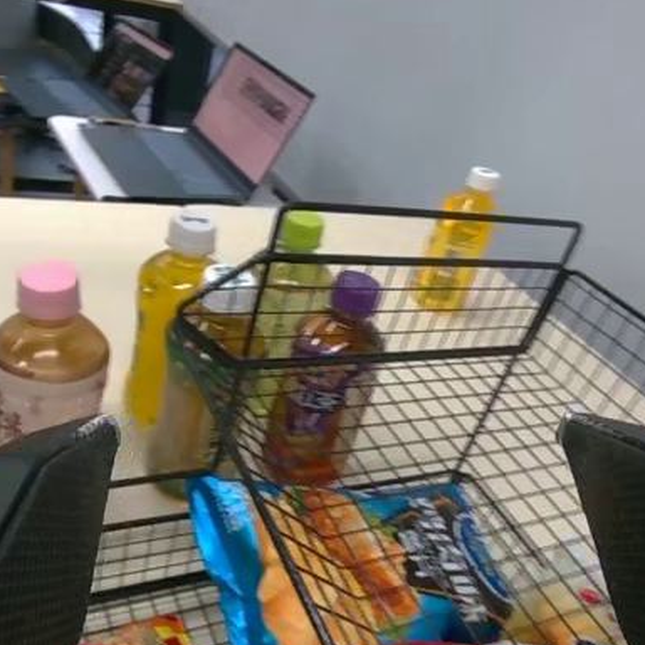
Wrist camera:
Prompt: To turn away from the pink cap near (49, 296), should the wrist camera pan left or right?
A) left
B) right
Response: B

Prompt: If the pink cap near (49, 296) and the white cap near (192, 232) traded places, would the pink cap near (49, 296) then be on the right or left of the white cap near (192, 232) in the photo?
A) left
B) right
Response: B

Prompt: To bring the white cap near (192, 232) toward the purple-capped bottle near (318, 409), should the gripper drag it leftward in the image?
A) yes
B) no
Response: B

